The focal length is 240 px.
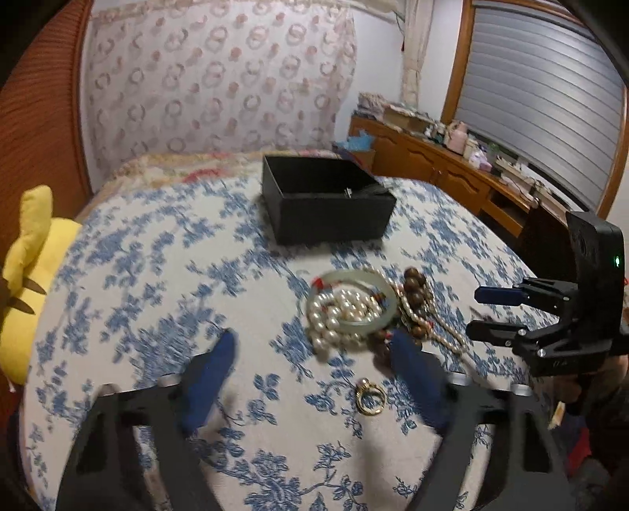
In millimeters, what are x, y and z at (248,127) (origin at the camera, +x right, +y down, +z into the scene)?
(-555, -1185, 1748)

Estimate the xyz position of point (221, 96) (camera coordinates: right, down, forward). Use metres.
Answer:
(-0.738, -1.365, 1.465)

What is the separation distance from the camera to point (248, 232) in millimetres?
253

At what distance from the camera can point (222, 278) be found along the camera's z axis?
7.89 inches

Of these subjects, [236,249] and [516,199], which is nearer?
[236,249]

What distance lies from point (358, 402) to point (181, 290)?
16.3cm

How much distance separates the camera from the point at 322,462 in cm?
10.7

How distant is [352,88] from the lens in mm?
1808

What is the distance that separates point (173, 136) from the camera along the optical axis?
59.60 inches

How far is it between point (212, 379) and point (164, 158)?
4.595ft

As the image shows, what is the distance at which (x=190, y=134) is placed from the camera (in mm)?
1564

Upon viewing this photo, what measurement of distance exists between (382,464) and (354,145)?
2.038 m

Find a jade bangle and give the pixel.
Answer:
(352,301)

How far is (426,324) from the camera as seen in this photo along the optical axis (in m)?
0.178

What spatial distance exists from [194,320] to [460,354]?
222 mm

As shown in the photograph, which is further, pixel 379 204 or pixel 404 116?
pixel 404 116

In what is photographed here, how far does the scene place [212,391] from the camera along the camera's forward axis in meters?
0.078

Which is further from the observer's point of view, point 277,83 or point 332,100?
point 332,100

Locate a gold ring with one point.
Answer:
(370, 398)
